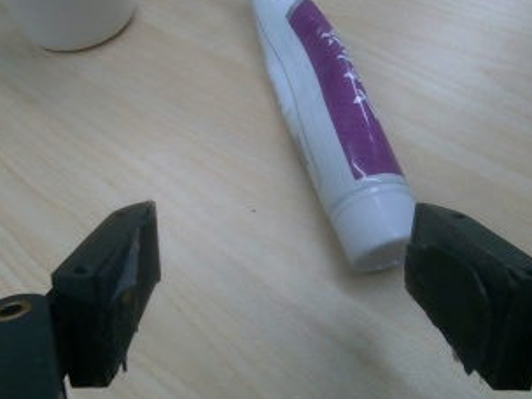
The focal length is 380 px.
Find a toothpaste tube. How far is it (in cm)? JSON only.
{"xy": [333, 112], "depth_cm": 13.9}
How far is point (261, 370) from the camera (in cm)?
12.2
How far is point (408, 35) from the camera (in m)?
0.208
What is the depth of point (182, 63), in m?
0.209
